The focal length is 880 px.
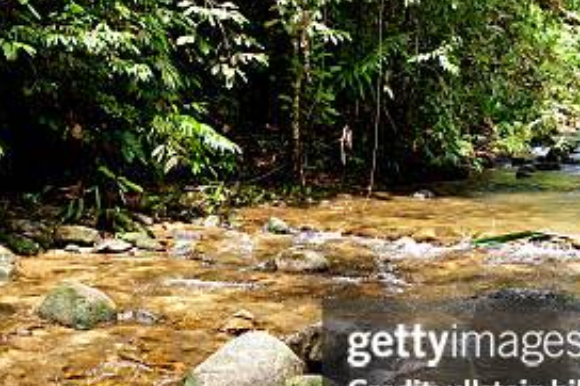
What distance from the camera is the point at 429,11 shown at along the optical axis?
467 inches

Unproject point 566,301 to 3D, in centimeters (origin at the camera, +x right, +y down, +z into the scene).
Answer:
(202, 81, 668)

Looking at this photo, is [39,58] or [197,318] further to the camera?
[39,58]

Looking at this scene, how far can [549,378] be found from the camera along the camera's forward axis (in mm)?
5180

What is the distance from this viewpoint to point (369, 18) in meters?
12.1

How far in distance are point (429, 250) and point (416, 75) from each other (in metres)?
4.16

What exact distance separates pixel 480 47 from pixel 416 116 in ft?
4.57

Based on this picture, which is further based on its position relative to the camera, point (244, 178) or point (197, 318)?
point (244, 178)

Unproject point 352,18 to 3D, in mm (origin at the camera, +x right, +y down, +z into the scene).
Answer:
(843, -2394, 12245)

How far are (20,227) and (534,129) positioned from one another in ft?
41.4

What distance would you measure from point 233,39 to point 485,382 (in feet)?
20.0

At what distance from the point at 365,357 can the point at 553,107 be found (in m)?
14.6

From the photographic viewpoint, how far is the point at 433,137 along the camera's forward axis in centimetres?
1270

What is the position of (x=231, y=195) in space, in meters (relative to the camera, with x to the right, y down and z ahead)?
(-0.74, 0.03, 10.95)

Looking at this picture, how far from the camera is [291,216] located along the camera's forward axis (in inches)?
412

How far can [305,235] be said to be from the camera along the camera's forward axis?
30.6 feet

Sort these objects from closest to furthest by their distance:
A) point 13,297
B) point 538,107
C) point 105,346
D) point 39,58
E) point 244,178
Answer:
point 105,346, point 13,297, point 39,58, point 244,178, point 538,107

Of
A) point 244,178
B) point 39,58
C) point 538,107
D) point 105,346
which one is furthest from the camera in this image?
point 538,107

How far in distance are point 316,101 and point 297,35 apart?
1009 mm

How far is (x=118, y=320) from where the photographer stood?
19.1 ft

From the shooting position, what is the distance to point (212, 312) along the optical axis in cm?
614

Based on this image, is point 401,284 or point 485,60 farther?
point 485,60

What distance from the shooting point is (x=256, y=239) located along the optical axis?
8984mm
